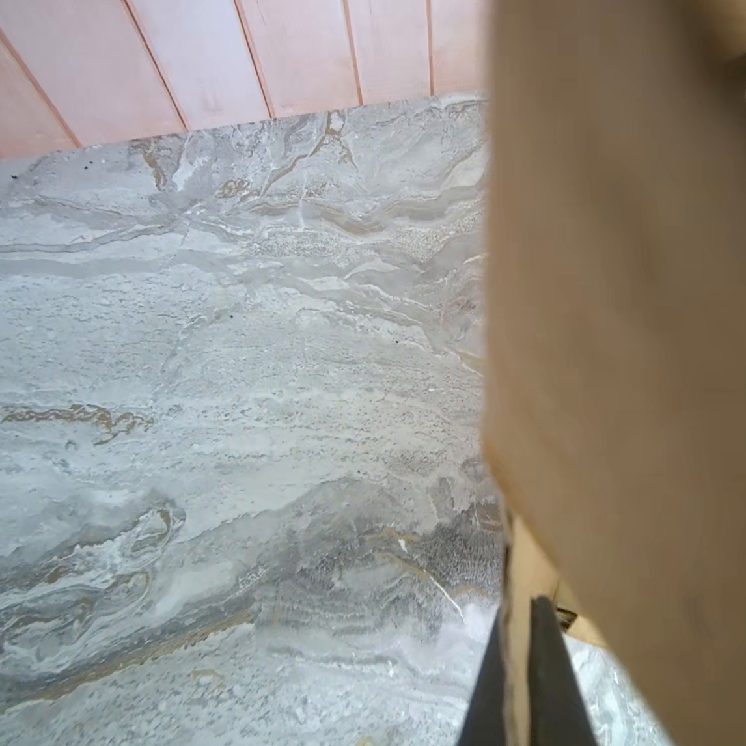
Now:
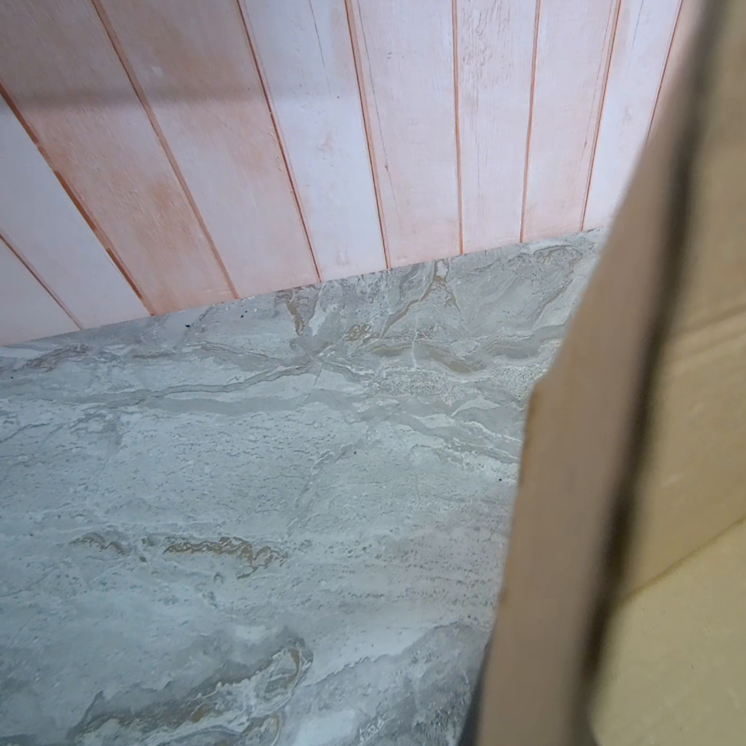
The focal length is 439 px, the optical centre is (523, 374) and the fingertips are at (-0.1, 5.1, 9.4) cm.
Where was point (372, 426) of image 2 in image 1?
[251, 289]
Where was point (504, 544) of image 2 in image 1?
[398, 403]
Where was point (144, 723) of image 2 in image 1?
out of view
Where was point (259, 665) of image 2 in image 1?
[124, 526]
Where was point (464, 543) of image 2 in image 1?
[355, 404]
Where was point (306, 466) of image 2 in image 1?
[173, 331]
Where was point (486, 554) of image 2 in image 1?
[379, 413]
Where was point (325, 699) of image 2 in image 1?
[199, 554]
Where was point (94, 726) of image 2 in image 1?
out of view
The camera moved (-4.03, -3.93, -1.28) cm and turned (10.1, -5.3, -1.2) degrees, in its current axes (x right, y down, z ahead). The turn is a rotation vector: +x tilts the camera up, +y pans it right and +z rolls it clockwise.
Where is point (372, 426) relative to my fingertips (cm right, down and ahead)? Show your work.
Same point in image 1: (251, 289)
Lens distortion: small
Without the rotation = (251, 289) rotated by (-10.1, 5.3, 1.2) degrees = (310, 365)
Disparity in x = 310 - 372 = -62 px
Pixels from centre = 310 - 523 = -213 px
Depth = (focal length * move right - pixels from centre * move ahead) / disparity = (439 * (-4.03) - (-213) * (-1.28)) / (-62) = (-1769.17 - 272.64) / (-62) = -2041.81 / (-62) = 32.9 cm
Right of the camera ≈ -11.3 cm
Down from the camera ≈ 3.6 cm
From the fingertips = (right, down, depth) - fingertips = (-11.3, 3.6, 32.9) - (-0.1, 5.1, 9.4) = (-11.2, -1.5, 23.5) cm
Is that point where the fingertips would close? no
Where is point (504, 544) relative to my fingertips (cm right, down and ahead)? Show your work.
Same point in image 1: (398, 403)
Lens distortion: small
Without the rotation = (398, 403) rotated by (-10.1, 5.3, 1.2) degrees = (437, 479)
Disparity in x = 437 - 504 = -67 px
Pixels from centre = 437 - 523 = -86 px
Depth = (focal length * move right - pixels from centre * move ahead) / disparity = (439 * (-4.03) - (-86) * (-1.28)) / (-67) = (-1769.17 - 110.08) / (-67) = -1879.25 / (-67) = 28.0 cm
Right of the camera ≈ -1.2 cm
Down from the camera ≈ 10.1 cm
From the fingertips = (right, down, depth) - fingertips = (-1.2, 10.1, 28.0) - (-0.1, 5.1, 9.4) = (-1.1, 5.0, 18.6) cm
Is that point where the fingertips would close? no
